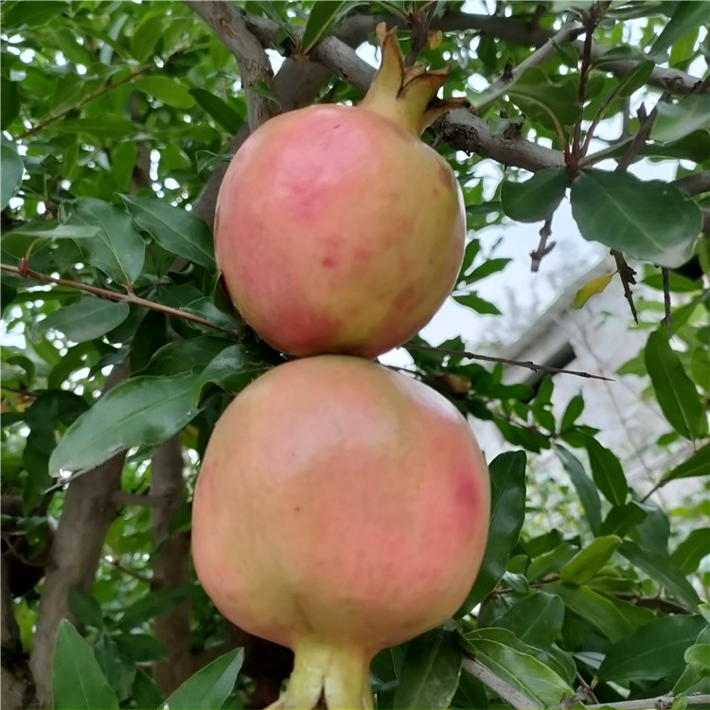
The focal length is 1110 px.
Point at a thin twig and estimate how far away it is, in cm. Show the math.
Pixel: (504, 362)
Edge pixels: (403, 345), (612, 379)
Size in the image = √((612 − 403)² + (379 − 345)²) = 212 px
True size ≈ 7.5 cm
Distance from the camera = focal length × true size / size in the image = 1110 × 7.5 / 212 = 39.3 cm
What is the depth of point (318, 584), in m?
0.31
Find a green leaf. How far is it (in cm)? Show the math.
Pixel: (500, 522)
Edge pixels: (466, 612), (517, 452)
Size in the image = √((517 − 466)² + (612 − 452)²) = 168 px
True size ≈ 6.2 cm
Distance from the camera = focal length × true size / size in the image = 1110 × 6.2 / 168 = 41.0 cm
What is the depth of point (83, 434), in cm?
34.1
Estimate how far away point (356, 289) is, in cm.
32.6
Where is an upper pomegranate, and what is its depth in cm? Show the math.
Pixel: (345, 218)
Edge pixels: (285, 351), (413, 67)
Size in the image = √((413 − 285)² + (351 − 67)²) = 312 px
True size ≈ 9.3 cm
Distance from the camera = focal length × true size / size in the image = 1110 × 9.3 / 312 = 33.1 cm
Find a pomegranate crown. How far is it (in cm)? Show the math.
Pixel: (406, 88)
Edge pixels: (376, 29), (433, 122)
Size in the image = √((433 − 376)² + (122 − 29)²) = 109 px
True size ≈ 3.4 cm
Distance from the camera = focal length × true size / size in the image = 1110 × 3.4 / 109 = 34.6 cm
